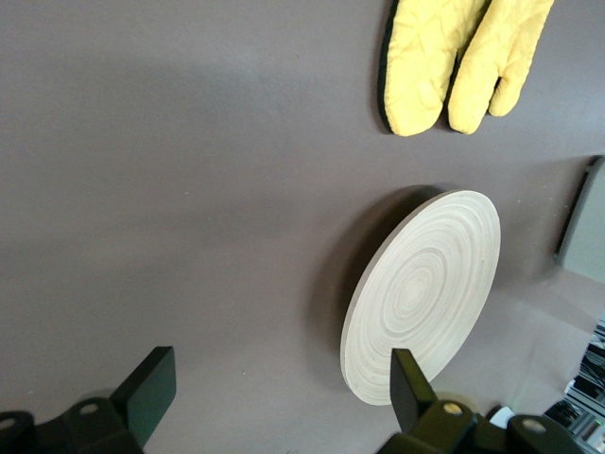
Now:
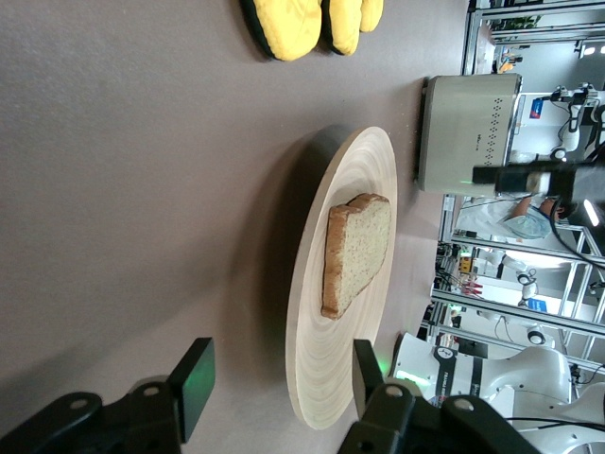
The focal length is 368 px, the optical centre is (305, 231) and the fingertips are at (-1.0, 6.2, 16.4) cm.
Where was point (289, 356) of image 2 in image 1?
[343, 338]
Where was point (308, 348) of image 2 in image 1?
[371, 340]
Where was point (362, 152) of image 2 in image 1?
[460, 208]
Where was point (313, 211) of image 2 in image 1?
[390, 237]
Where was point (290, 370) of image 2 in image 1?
[342, 348]
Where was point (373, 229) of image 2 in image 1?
[464, 275]
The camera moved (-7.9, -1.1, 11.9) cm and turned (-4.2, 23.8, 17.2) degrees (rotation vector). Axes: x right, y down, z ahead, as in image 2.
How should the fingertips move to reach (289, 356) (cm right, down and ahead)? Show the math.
Match in image 1: (343, 338)
Lens distortion: small
With the camera's turn undone = (343, 338) rotated by (4.2, -23.8, -17.2) degrees = (216, 319)
Parallax in x = 216 - 289 = -73 px
Pixels from centre = 216 - 305 = -89 px
Depth = (focal length * move right - pixels from centre * move ahead) / parallax = (368 * (-7.9) - (-89) * 11.9) / (-73) = (-2907.2 - (-1059.1)) / (-73) = -1848.1 / (-73) = 25.3 cm
Right of the camera = (x - centre x) * depth / focal length = (289 - 305) * 25.3 / 368 = -1.1 cm
Down from the camera = (y - centre y) * depth / focal length = (356 - 231) * 25.3 / 368 = 8.6 cm
Offset = (right, down, depth) - fingertips = (-1.1, 8.6, 25.3) - (-1.0, 6.2, 16.4) = (-0.1, 2.4, 8.9) cm
Would closing now pinch that exact spot? no
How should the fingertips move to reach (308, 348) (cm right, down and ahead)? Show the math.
Match in image 1: (371, 340)
Lens distortion: small
With the camera's turn undone = (371, 340) rotated by (4.2, -23.8, -17.2) degrees = (243, 310)
Parallax in x = 243 - 308 = -65 px
Pixels from centre = 243 - 305 = -62 px
Depth = (focal length * move right - pixels from centre * move ahead) / parallax = (368 * (-7.9) - (-62) * 11.9) / (-65) = (-2907.2 - (-737.8)) / (-65) = -2169.4 / (-65) = 33.4 cm
Right of the camera = (x - centre x) * depth / focal length = (308 - 305) * 33.4 / 368 = 0.3 cm
Down from the camera = (y - centre y) * depth / focal length = (348 - 231) * 33.4 / 368 = 10.6 cm
Offset = (right, down, depth) - fingertips = (0.3, 10.6, 33.4) - (-1.0, 6.2, 16.4) = (1.3, 4.4, 17.0) cm
Would closing now pinch that exact spot? no
